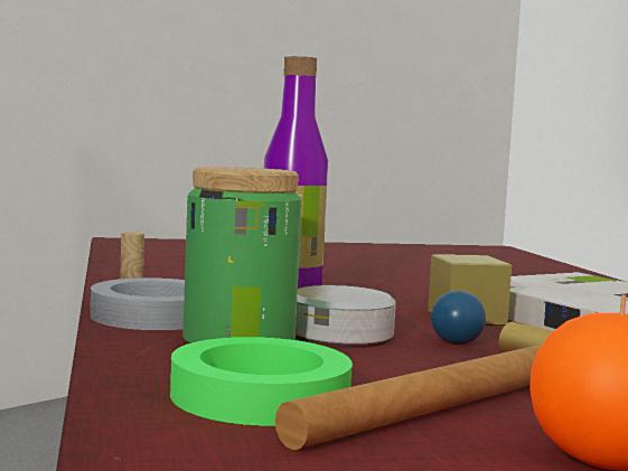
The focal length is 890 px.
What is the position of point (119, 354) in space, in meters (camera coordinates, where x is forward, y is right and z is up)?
(0.632, -0.139, -0.085)

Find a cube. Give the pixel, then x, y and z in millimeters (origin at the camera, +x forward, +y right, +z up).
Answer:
[475, 281], at (792, 141, -40)

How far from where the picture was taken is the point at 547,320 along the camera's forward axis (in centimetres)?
79.2

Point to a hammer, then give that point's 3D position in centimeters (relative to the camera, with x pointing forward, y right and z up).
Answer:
(411,393), at (50.7, 5.5, -8.9)

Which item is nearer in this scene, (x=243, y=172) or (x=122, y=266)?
(x=243, y=172)

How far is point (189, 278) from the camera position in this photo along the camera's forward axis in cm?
65.0

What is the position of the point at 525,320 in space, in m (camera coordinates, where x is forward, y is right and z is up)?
(0.814, 0.190, -0.076)

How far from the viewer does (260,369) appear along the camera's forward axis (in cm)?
58.8

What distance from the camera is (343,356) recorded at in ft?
1.85

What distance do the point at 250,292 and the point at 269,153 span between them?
8.59 inches

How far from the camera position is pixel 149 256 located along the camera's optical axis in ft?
3.64

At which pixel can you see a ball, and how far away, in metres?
(458, 317), 0.698 metres

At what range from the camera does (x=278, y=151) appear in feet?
2.65

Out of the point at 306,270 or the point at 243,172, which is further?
the point at 306,270

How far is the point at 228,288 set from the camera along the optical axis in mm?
631

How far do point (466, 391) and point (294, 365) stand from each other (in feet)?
0.37

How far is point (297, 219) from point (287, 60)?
0.716 ft

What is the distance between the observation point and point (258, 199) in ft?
2.05

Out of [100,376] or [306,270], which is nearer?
[100,376]

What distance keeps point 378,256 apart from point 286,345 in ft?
2.11
